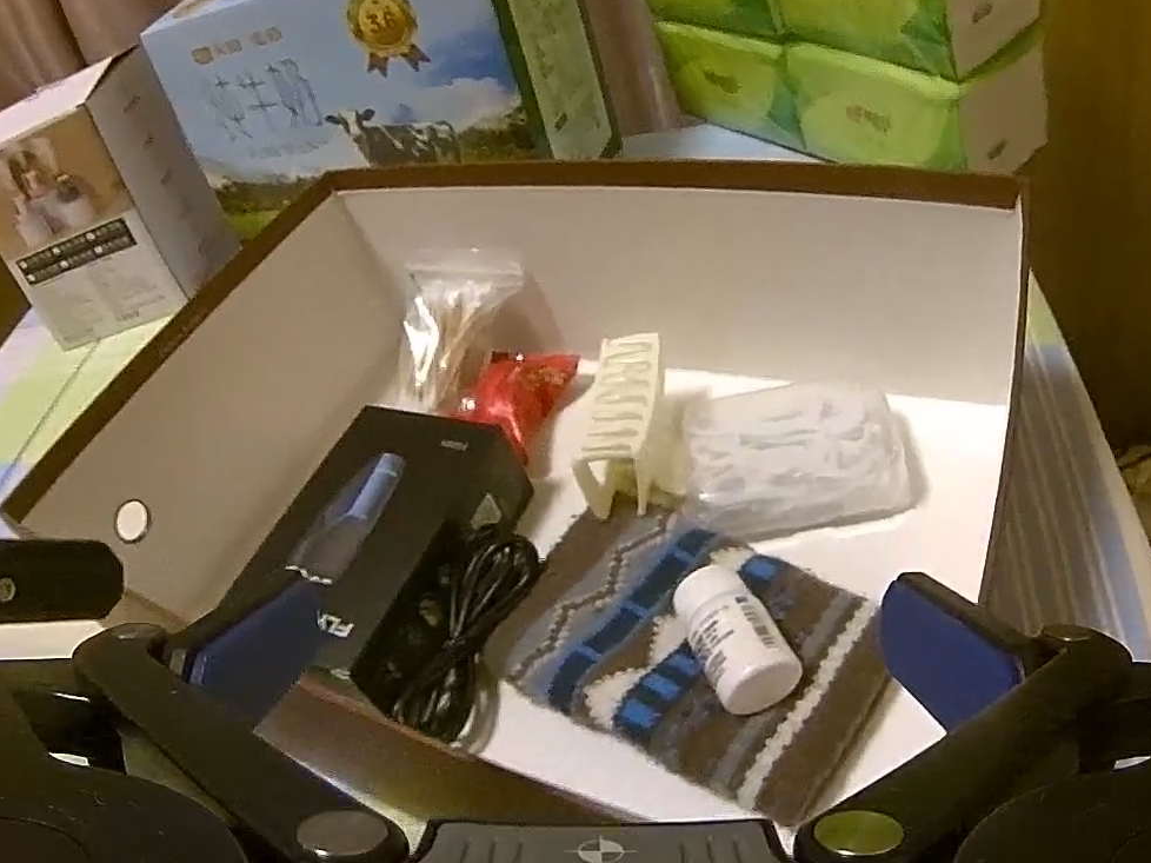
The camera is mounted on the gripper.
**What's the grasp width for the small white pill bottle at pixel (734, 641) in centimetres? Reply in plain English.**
About 2.7 cm across.

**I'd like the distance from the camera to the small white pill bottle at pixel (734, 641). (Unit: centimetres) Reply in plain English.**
I'd say 26.5 cm.

